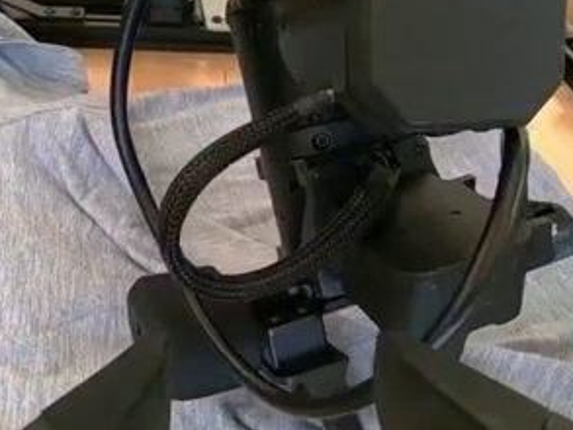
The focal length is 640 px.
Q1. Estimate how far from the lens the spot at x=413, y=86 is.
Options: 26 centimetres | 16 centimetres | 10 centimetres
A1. 16 centimetres

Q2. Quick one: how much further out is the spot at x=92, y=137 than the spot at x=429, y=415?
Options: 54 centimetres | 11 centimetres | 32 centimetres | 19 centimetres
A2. 32 centimetres

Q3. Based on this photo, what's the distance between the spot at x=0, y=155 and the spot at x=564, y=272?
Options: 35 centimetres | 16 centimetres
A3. 35 centimetres

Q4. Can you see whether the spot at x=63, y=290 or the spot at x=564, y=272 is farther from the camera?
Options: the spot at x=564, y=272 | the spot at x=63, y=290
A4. the spot at x=564, y=272

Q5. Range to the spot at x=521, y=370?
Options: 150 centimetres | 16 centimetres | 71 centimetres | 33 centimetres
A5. 33 centimetres

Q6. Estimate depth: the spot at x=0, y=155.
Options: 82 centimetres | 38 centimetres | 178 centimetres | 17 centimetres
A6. 38 centimetres

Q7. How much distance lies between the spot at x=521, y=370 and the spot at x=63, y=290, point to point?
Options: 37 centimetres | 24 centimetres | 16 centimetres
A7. 24 centimetres

